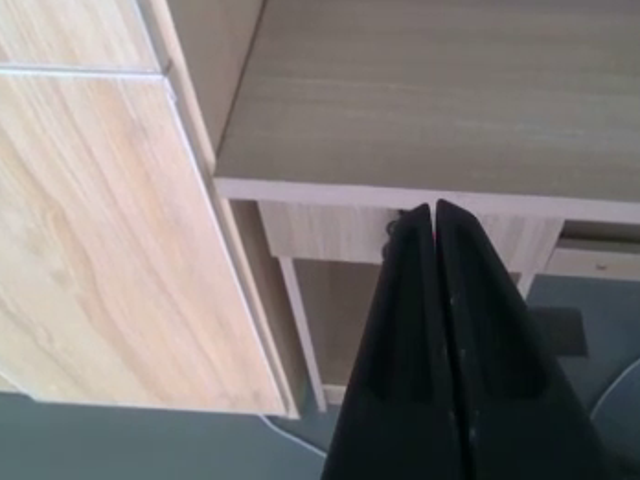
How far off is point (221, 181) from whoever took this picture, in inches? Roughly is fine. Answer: 19 inches.
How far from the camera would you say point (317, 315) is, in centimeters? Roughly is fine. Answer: Its depth is about 81 centimeters.
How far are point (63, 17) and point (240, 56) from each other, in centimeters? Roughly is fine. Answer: About 18 centimeters, straight-line.
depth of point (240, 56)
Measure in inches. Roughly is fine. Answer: Maybe 21 inches.
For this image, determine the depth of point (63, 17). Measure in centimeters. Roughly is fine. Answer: The depth is 36 centimeters.
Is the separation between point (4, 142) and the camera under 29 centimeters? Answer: No.
